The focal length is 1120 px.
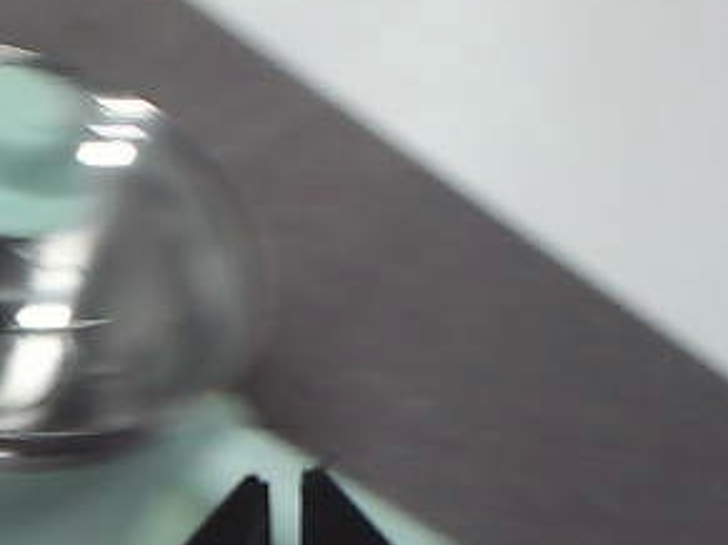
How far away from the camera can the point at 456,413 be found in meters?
0.565

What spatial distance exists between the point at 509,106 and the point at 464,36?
5.0 centimetres

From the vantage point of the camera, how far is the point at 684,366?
2.237ft

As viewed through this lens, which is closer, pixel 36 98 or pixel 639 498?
pixel 36 98

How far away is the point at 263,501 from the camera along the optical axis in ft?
0.374

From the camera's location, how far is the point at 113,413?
0.289m

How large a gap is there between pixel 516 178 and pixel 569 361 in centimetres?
12.6

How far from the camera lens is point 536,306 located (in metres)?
0.660

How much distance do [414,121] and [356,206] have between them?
0.290 feet

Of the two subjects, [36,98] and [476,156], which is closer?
[36,98]

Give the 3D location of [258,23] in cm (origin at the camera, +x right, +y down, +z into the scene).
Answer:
(-6.8, -16.3, 72.9)

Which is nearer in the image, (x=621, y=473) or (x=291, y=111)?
(x=621, y=473)

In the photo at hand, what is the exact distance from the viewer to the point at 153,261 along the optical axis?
1.152 feet

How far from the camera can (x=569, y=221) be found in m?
0.697

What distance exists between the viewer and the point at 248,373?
522mm

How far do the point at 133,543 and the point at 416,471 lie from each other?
191 mm

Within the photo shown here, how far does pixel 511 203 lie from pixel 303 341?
21.0 centimetres

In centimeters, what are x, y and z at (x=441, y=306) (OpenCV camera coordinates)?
(4.2, 1.8, 62.2)

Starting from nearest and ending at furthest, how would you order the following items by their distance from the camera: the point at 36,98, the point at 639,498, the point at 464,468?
the point at 36,98 < the point at 464,468 < the point at 639,498

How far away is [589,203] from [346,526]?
0.598 meters

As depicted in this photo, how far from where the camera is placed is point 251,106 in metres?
0.680

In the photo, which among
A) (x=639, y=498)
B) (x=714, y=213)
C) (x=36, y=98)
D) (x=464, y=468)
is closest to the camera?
(x=36, y=98)

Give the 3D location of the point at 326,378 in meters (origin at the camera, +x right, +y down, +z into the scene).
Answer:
(-0.018, 0.051, 0.542)
